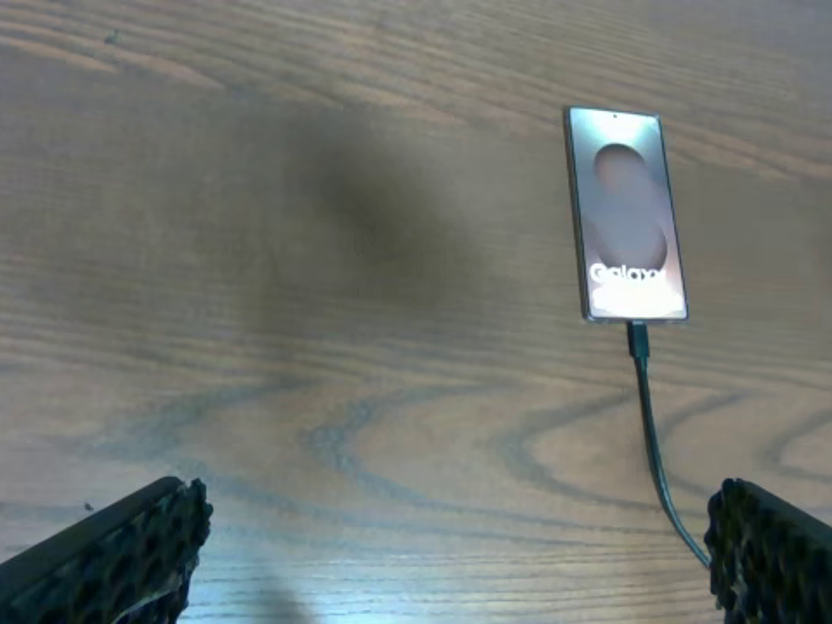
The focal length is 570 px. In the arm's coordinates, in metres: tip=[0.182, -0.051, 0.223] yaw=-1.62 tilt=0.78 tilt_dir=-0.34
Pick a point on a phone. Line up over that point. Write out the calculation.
Phone: at (624, 227)
Where the gripper would land: (340, 488)
Gap right in the picture ≈ 0.187 m
Gap up in the picture ≈ 0.179 m
Picture right, in the arm's axes = (cos(yaw), sin(yaw)) = (cos(-1.62), sin(-1.62)) = (-0.049, -0.999)
Picture up, in the arm's axes = (-sin(yaw), cos(yaw)) = (0.999, -0.049)
Move = gap right × picture right + gap up × picture up = 0.187 × (-0.049, -0.999) + 0.179 × (0.999, -0.049) = (0.170, -0.196) m
New position = tip + move = (0.182, -0.051) + (0.170, -0.196) = (0.352, -0.247) m
Length of the move = √(0.170² + (-0.196)²) = 0.259 m
Lined up already (within 0.02 m)? 0.259 ≥ 0.02, so no
